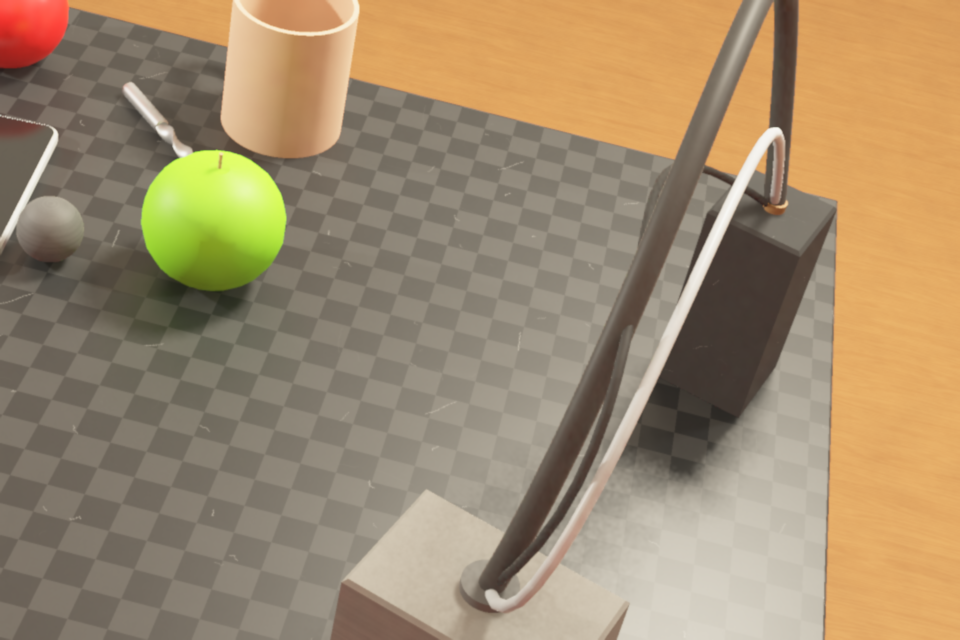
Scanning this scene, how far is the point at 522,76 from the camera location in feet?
8.197

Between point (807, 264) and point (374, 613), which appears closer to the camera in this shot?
point (374, 613)

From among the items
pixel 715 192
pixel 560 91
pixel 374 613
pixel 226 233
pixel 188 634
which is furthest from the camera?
pixel 560 91

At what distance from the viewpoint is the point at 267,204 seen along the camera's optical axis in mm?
1005

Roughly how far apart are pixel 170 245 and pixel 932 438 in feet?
4.236

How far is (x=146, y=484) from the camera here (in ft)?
3.000

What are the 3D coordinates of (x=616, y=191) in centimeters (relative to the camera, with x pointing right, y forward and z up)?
(9.2, 119.0, 8.7)

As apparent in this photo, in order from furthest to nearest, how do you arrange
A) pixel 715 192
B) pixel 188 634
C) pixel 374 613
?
pixel 715 192, pixel 188 634, pixel 374 613

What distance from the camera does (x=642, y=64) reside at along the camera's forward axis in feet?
8.471

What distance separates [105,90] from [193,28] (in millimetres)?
1301

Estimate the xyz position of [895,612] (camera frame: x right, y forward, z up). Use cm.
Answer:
(43.3, 184.0, -30.5)

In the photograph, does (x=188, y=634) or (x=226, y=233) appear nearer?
(x=188, y=634)

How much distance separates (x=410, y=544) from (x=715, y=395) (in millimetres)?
296

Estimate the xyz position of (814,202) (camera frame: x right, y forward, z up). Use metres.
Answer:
(0.189, 0.995, 0.066)

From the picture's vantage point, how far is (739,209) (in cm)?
97.7

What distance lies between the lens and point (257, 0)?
1150mm

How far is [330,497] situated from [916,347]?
1.403 metres

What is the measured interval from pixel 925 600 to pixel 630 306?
1246 mm

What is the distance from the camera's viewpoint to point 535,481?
0.743 m

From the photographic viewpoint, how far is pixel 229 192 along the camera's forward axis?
3.257 feet

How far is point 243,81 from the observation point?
1124 mm

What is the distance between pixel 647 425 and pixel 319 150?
0.301 m
